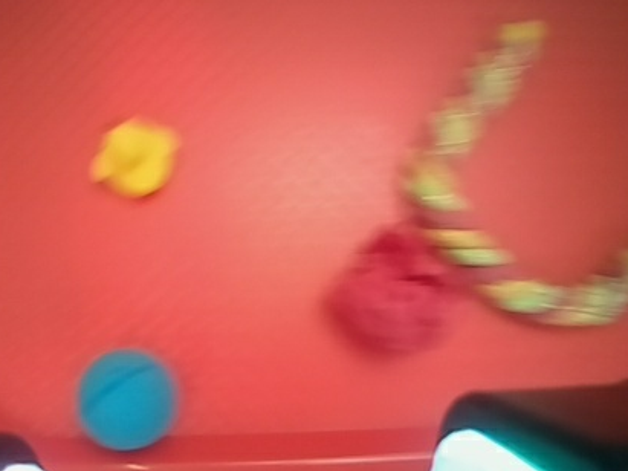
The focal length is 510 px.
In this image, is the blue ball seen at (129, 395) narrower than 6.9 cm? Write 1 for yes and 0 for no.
1
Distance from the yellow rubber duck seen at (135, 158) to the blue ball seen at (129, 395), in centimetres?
10.1 cm
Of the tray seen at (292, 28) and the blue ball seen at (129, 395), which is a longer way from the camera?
the tray
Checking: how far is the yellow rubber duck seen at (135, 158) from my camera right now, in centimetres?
22.0 cm
